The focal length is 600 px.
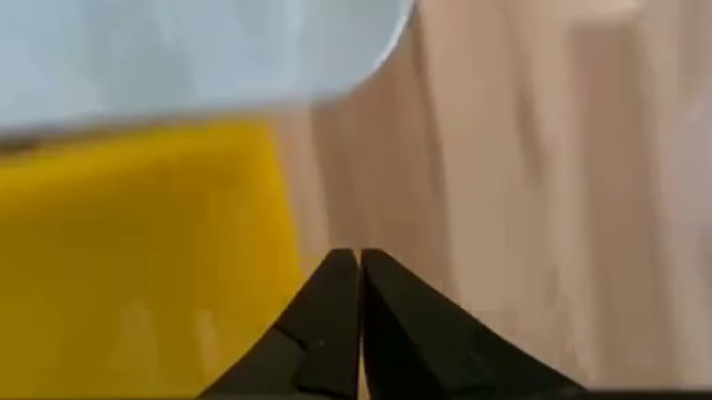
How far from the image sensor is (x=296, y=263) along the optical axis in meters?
0.20

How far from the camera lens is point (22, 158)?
0.18 m

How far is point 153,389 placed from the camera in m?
0.20

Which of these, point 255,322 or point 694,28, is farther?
point 694,28

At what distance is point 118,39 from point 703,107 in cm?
21.8

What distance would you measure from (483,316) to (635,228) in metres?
0.07

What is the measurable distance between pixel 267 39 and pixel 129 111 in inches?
2.00

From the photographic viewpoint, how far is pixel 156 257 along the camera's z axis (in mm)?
193

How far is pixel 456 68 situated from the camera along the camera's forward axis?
0.692 ft

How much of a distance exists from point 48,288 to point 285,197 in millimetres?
83

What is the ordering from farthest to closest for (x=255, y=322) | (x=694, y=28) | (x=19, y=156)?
(x=694, y=28) → (x=255, y=322) → (x=19, y=156)

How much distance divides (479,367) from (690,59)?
21.6 centimetres

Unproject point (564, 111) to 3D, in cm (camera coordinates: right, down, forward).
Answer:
(7.6, -3.3, 22.3)

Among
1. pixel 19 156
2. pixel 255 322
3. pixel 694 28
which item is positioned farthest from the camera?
pixel 694 28

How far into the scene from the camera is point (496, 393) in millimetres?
60

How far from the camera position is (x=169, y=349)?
0.647 feet

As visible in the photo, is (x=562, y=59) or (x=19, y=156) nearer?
(x=19, y=156)

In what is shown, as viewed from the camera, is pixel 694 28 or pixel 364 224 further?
pixel 694 28

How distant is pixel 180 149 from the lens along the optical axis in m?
0.19

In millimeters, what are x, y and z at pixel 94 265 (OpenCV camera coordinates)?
(-86, 21, 188)

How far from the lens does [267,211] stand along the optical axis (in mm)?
200

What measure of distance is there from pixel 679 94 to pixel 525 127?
0.07m

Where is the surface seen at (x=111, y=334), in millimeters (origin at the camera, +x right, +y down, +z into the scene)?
(-81, 45, 192)
